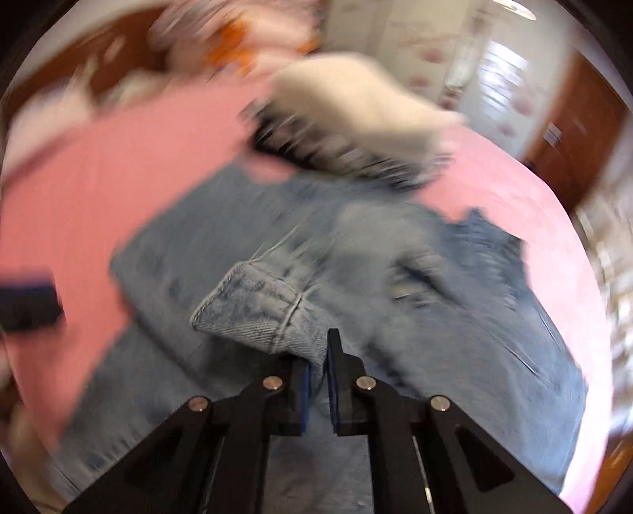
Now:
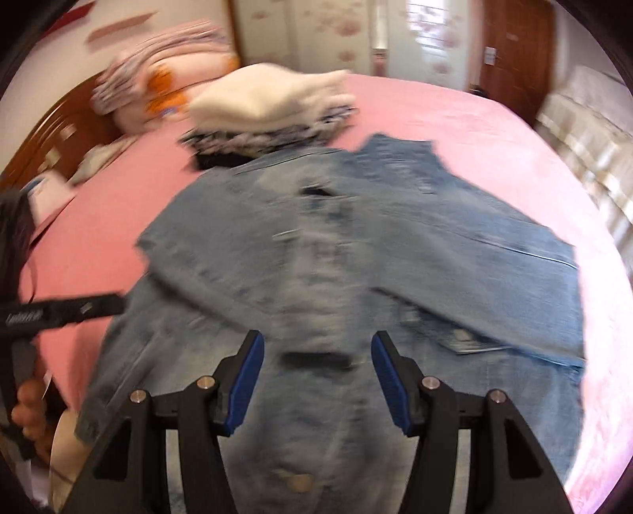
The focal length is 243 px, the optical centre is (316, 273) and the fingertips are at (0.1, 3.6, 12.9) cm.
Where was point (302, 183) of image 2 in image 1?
[400, 249]
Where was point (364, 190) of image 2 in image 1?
[466, 291]
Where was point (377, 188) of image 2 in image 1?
[475, 290]
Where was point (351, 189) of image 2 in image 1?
[458, 287]
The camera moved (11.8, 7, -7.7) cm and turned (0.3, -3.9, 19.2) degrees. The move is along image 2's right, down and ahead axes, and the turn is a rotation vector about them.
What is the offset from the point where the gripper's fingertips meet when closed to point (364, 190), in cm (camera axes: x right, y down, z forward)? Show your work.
Match in image 1: (466, 291)
Lens distortion: too large to triangulate
Estimated depth ≈ 31.0 cm
Right of the camera ≈ 6.5 cm
Down from the camera ≈ -11.1 cm
From the fingertips = (right, down, depth) - fingertips = (6.5, -11.1, 31.0) - (0.1, 3.6, 12.9) = (6.4, -14.7, 18.1) cm
Would closing now pinch that exact spot? no
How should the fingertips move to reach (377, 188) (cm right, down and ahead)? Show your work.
Match in image 1: (475, 290)
Lens distortion: too large to triangulate
Estimated depth ≈ 31.1 cm
Right of the camera ≈ 8.3 cm
Down from the camera ≈ -11.6 cm
From the fingertips = (right, down, depth) - fingertips = (8.3, -11.6, 31.1) - (0.1, 3.6, 12.9) = (8.2, -15.2, 18.2) cm
Would closing now pinch that exact spot? no
